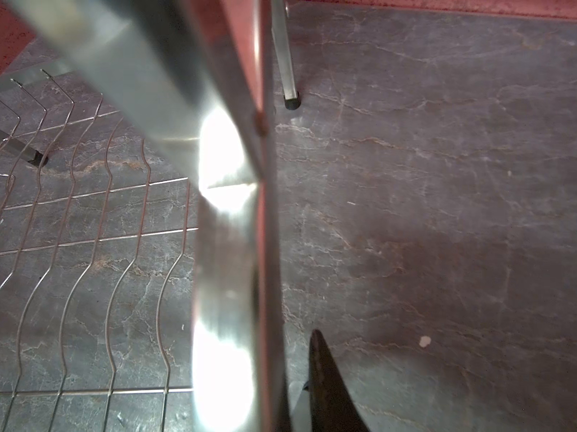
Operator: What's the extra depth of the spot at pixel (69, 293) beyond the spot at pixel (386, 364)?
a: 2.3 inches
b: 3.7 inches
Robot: a: 2.3 inches
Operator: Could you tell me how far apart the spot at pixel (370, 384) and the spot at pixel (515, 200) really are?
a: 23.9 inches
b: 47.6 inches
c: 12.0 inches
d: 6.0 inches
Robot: d: 6.0 inches
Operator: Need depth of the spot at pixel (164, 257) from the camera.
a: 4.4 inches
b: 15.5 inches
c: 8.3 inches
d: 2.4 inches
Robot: c: 8.3 inches
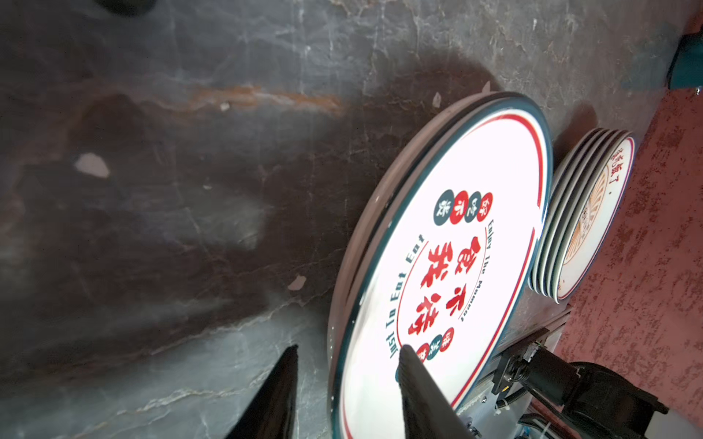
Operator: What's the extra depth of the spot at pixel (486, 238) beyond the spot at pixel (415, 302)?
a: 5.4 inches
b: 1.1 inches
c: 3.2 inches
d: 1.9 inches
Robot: b: 1.1 inches
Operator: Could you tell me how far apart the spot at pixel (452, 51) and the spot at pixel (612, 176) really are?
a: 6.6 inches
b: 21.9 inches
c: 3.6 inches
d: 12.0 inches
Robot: d: 12.0 inches
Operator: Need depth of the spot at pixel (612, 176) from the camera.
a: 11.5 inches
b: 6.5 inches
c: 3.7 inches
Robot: a: 11.5 inches
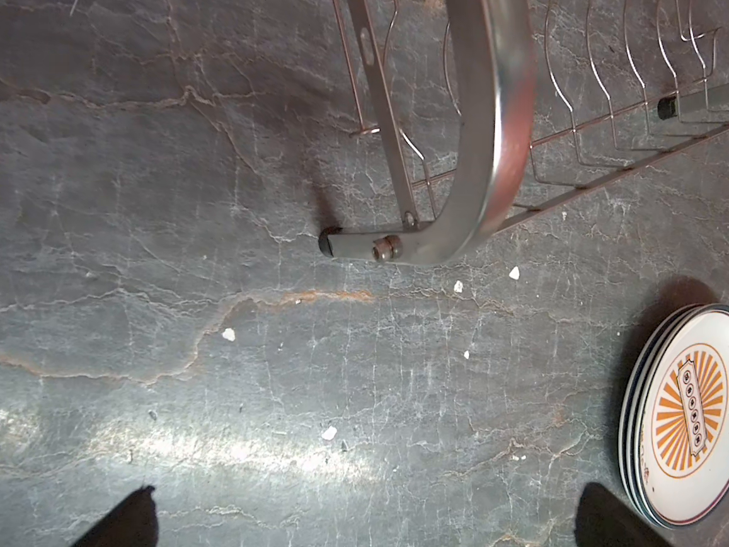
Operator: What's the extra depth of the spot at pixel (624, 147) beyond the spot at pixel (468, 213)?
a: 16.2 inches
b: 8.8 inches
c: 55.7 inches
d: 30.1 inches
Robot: b: 8.8 inches
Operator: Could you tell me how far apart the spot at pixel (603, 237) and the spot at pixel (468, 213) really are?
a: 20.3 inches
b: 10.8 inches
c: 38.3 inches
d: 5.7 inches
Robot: b: 10.8 inches
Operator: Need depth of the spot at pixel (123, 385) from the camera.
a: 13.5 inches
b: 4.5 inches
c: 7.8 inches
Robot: c: 7.8 inches
